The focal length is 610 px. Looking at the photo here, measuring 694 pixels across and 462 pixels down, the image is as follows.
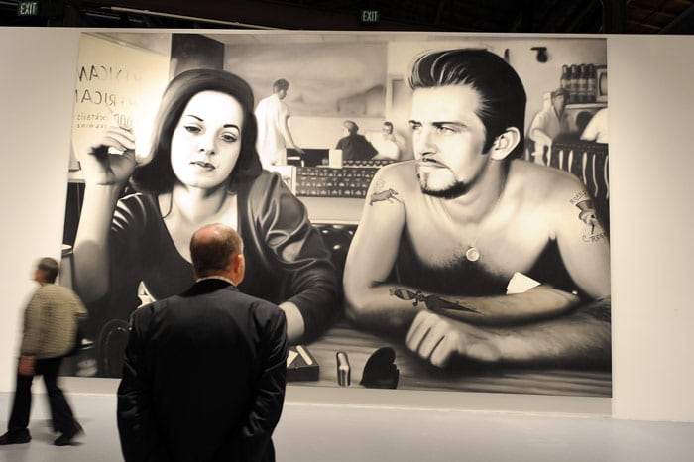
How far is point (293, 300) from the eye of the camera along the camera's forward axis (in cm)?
605

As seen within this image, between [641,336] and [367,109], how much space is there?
3478 mm

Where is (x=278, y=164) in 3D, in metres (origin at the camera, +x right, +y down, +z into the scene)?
(-0.71, -0.69, 6.25)

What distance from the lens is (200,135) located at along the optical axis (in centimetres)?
636

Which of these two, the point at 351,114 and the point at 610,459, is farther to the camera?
the point at 351,114

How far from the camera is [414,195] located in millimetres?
6125

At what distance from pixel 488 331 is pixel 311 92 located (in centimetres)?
301

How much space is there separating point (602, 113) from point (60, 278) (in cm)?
572

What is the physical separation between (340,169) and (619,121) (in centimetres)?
285

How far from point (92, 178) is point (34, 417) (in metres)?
2.53

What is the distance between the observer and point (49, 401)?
3941mm

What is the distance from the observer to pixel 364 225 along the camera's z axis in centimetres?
612

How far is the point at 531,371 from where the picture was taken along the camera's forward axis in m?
5.77

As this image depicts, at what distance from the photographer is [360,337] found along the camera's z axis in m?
5.93

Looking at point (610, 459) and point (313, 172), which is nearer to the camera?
point (610, 459)

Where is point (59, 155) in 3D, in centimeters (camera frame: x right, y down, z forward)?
(-301, -79, 637)

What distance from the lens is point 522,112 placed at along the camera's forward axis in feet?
20.2

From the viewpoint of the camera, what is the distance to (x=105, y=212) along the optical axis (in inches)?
247

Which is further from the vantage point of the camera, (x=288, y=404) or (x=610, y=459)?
(x=288, y=404)

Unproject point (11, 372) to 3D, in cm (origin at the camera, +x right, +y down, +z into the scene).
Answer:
(-333, 140, 604)

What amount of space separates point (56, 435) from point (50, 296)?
104 centimetres
